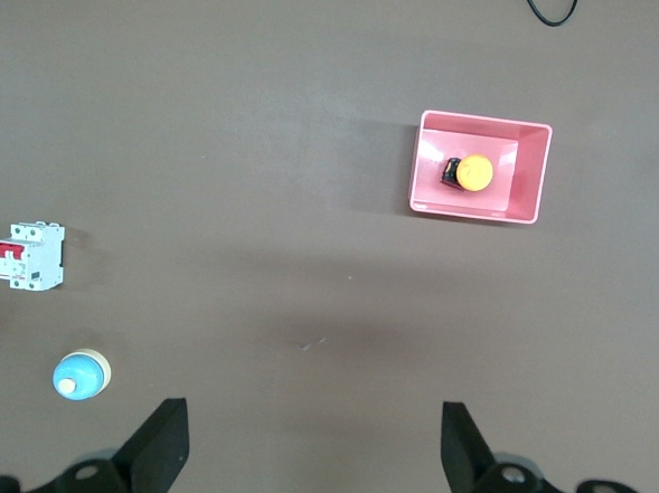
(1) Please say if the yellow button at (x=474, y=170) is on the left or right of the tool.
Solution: Right.
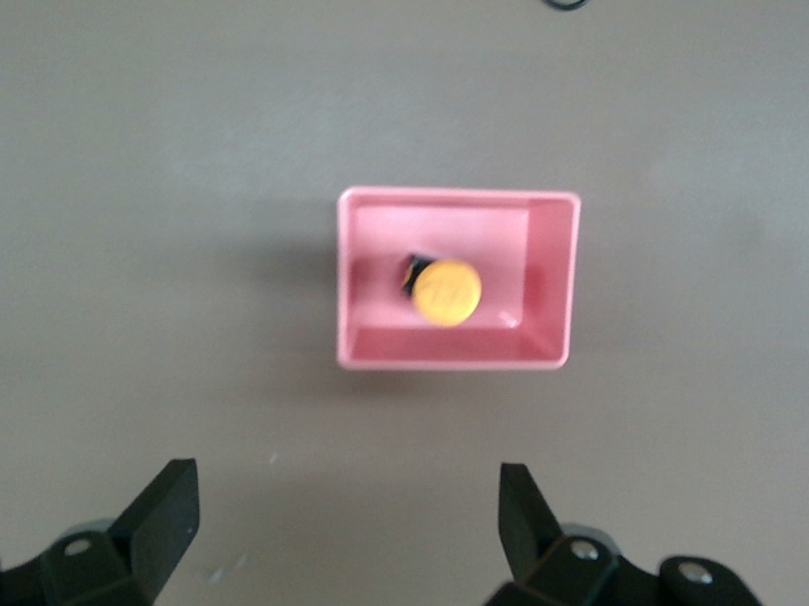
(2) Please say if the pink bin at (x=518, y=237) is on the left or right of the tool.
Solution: Right.
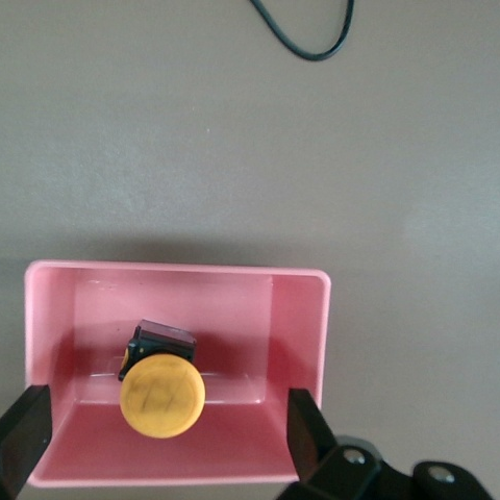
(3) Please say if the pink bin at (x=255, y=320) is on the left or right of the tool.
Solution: Right.
